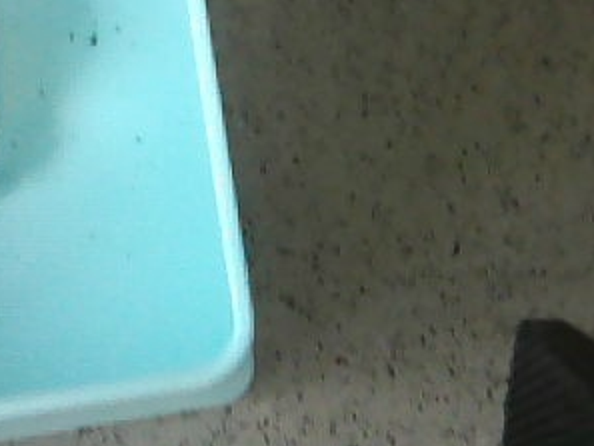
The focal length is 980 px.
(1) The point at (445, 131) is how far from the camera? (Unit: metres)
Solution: It's roughly 0.346 m from the lens.
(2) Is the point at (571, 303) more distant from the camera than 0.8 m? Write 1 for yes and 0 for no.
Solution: 0
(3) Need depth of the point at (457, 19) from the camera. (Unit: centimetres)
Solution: Roughly 35.8 cm.
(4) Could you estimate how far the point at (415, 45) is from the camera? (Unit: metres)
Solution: 0.356 m or so.
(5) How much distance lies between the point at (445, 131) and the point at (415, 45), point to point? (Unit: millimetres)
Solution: My estimate is 35 mm.
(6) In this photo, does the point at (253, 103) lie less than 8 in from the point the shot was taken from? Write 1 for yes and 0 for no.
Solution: 0
